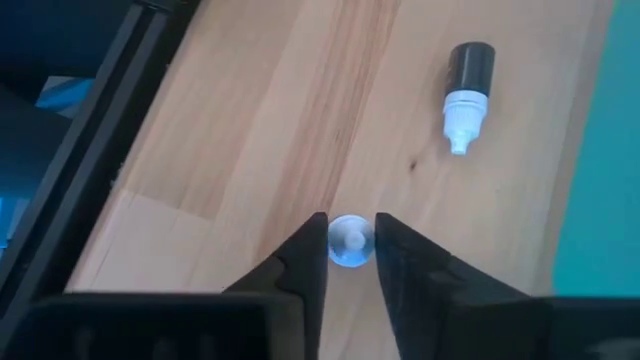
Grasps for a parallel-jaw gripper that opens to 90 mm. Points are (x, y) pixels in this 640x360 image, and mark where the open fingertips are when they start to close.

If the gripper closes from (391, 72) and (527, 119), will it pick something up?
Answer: Yes

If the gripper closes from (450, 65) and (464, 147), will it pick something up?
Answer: No

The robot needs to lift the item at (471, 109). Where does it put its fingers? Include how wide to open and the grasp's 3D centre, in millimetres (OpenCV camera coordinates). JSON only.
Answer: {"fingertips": [[415, 95], [499, 115]], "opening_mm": 40, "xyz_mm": [63, -34, 147]}

